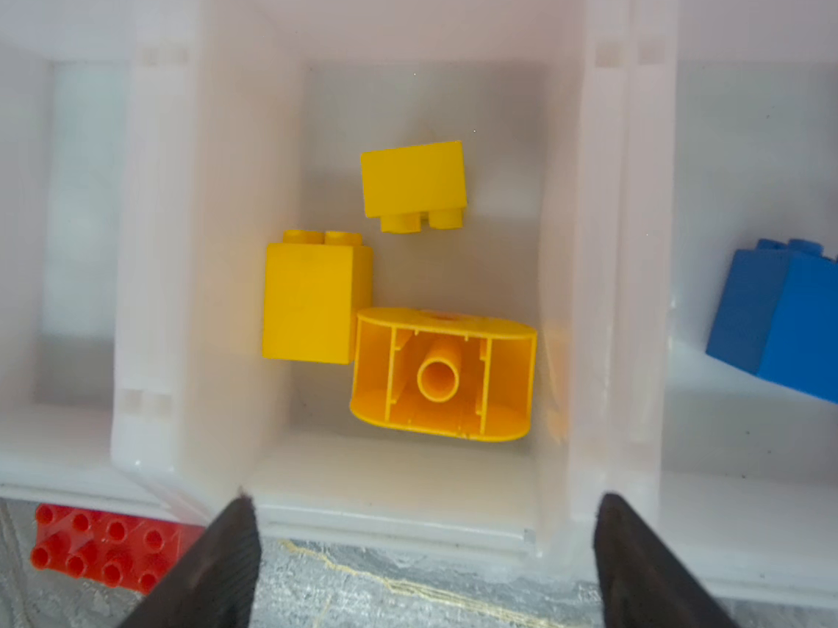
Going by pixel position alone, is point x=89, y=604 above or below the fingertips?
below
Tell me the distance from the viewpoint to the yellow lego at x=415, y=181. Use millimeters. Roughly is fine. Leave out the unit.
153
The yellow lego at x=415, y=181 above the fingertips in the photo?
yes
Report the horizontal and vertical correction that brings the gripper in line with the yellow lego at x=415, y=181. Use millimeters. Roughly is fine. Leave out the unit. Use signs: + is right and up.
(0, 35)
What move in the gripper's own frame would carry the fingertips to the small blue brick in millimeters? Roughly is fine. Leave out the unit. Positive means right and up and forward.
(118, 3, 64)
